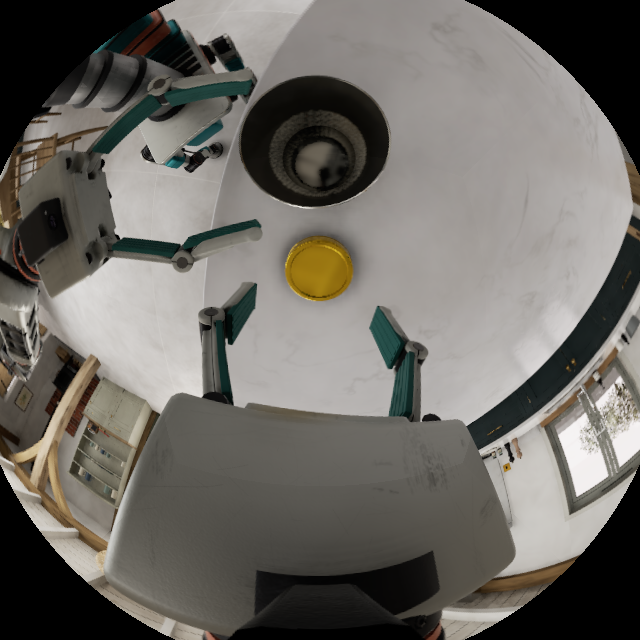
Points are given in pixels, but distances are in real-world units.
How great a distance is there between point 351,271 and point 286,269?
0.076 meters

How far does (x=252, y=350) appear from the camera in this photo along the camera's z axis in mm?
354

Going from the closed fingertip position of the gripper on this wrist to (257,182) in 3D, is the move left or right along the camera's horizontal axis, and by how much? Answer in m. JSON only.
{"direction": "left", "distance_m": 0.030}

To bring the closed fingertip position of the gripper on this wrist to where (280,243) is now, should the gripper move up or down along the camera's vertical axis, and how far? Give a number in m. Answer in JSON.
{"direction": "up", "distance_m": 0.085}

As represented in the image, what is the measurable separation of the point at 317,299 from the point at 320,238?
0.077 m

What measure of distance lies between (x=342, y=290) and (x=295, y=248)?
0.077 metres

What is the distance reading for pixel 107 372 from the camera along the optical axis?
90.88 inches

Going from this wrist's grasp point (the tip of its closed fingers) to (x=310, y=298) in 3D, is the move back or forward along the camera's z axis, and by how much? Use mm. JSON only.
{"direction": "forward", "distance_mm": 92}

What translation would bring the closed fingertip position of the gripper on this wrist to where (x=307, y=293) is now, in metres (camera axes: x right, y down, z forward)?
(-0.012, -0.027, 0.089)

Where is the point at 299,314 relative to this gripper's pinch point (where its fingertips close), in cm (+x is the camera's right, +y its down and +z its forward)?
(-2.6, -0.2, 13.1)

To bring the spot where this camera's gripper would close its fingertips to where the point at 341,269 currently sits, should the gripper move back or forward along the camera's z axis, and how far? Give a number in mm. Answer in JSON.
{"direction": "forward", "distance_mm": 68}

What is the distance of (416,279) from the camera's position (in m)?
0.263

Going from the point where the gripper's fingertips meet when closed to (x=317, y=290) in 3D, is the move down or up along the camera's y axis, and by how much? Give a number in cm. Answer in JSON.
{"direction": "up", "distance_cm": 3.0}

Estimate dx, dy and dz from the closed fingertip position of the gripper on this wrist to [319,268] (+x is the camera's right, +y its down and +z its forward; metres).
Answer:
(0.003, -0.053, 0.067)

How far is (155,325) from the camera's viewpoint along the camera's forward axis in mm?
1559

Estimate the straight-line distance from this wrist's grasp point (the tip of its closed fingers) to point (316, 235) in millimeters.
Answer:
109

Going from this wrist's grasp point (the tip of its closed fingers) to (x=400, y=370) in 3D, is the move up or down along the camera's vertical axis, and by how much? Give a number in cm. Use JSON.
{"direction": "down", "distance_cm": 3.9}

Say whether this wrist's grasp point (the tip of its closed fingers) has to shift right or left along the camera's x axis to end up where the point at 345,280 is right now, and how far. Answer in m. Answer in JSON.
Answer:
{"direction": "right", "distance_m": 0.034}

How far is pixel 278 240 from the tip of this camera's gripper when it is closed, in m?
0.117

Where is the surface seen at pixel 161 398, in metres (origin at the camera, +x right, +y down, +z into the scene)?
(-2.511, 1.244, 2.533)
